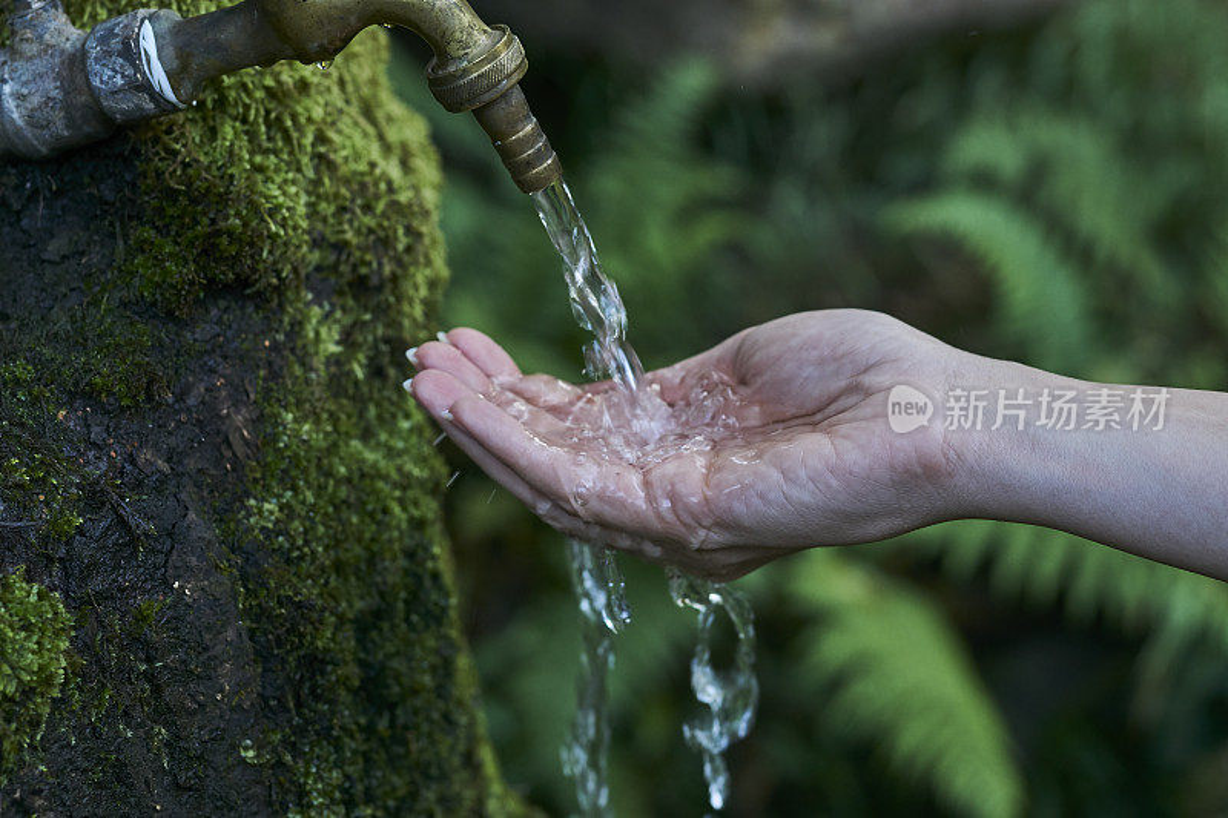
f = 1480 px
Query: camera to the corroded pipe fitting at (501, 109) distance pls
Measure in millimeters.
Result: 490 mm.
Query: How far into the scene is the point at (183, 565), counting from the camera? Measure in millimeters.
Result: 469 mm.
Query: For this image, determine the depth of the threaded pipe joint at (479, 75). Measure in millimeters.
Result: 480 mm.
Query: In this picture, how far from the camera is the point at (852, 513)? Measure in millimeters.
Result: 514 mm.
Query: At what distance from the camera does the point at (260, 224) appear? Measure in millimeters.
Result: 496 mm.
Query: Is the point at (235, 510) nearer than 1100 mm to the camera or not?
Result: Yep.
